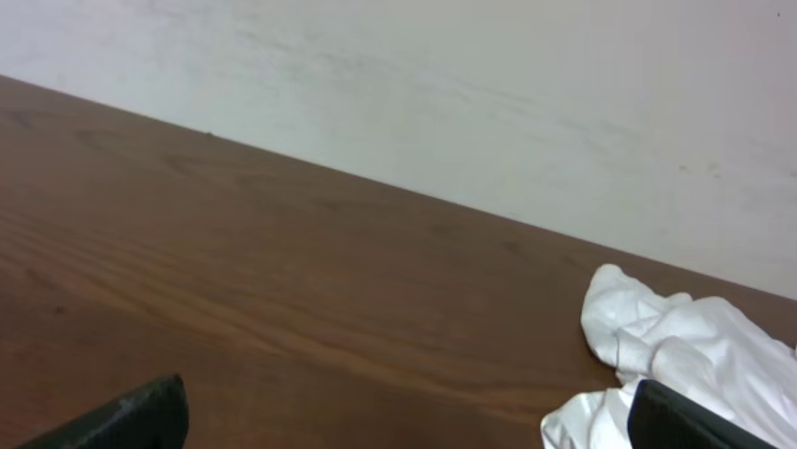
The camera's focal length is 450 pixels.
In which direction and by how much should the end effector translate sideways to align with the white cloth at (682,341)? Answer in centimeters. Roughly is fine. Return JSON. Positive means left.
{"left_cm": -24}
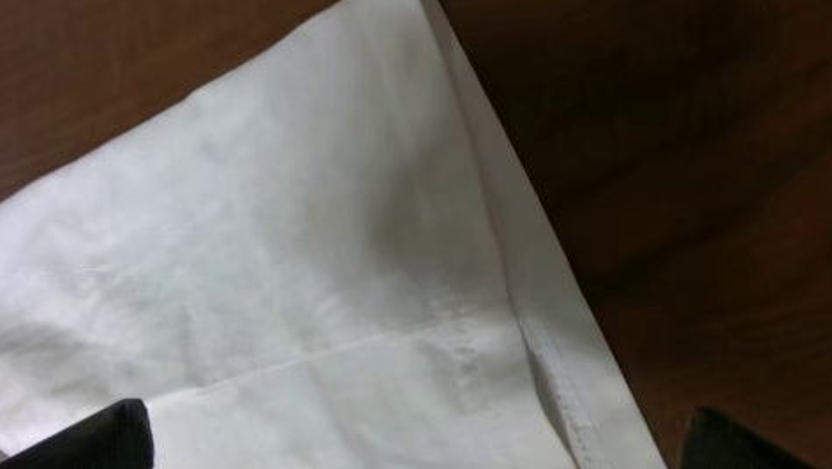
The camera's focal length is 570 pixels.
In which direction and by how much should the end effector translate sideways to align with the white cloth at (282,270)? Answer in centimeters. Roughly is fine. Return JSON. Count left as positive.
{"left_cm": 4}
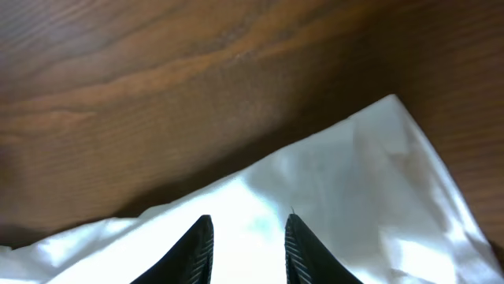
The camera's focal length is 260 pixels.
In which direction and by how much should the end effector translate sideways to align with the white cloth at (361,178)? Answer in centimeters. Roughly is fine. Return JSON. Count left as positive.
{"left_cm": -6}
